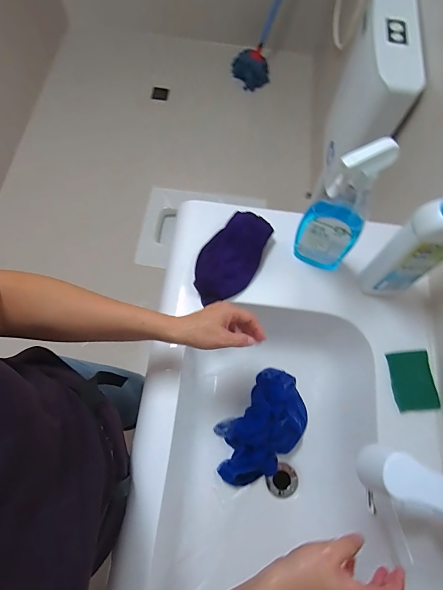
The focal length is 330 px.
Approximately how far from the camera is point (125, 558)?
17.53 inches

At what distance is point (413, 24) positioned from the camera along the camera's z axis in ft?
2.579

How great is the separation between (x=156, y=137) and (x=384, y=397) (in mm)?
1952

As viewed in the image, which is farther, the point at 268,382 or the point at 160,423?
the point at 268,382

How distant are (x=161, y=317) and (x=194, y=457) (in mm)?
301

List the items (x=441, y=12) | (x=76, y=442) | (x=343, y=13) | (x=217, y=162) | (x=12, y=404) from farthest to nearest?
1. (x=217, y=162)
2. (x=343, y=13)
3. (x=441, y=12)
4. (x=76, y=442)
5. (x=12, y=404)

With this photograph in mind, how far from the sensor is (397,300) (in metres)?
0.622

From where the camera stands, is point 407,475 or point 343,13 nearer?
point 407,475

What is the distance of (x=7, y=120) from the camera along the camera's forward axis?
1.200 ft

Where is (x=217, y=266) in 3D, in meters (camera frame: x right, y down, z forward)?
(-0.006, -0.047, 0.576)

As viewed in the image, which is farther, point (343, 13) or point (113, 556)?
point (343, 13)

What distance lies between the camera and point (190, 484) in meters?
0.576

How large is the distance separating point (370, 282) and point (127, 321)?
417mm

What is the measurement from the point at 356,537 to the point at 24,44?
23.12 inches

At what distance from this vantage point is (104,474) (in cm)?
37.3

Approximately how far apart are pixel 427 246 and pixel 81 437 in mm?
501

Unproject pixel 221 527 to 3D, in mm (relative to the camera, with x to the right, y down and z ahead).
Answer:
(0, 414, 564)

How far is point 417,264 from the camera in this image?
1.651 ft

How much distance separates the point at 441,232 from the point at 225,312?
0.977 ft

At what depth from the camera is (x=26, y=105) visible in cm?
35.3

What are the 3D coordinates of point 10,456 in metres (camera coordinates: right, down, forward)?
(-0.154, 0.118, 0.237)

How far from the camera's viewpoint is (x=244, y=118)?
81.83 inches

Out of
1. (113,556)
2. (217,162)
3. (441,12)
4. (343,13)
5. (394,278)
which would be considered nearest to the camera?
(113,556)
